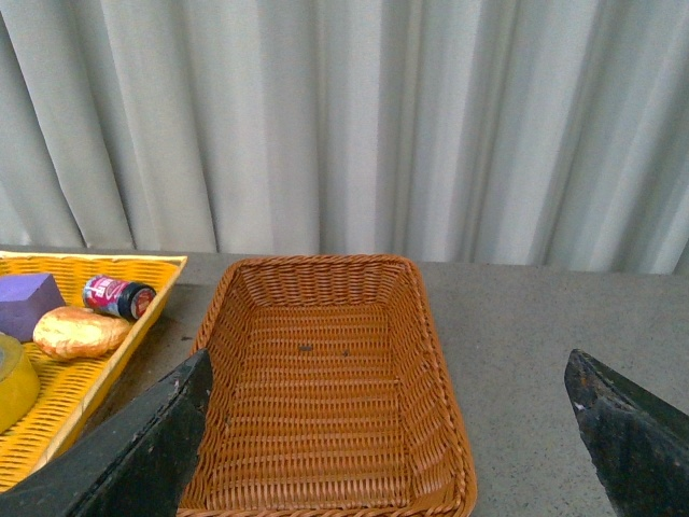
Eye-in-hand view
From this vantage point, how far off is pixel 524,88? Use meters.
0.588
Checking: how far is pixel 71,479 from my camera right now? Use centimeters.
6.2
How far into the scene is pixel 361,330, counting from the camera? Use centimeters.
52.3
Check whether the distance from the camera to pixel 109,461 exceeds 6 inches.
no
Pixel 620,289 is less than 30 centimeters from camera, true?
no
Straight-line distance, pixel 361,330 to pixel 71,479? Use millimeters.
467
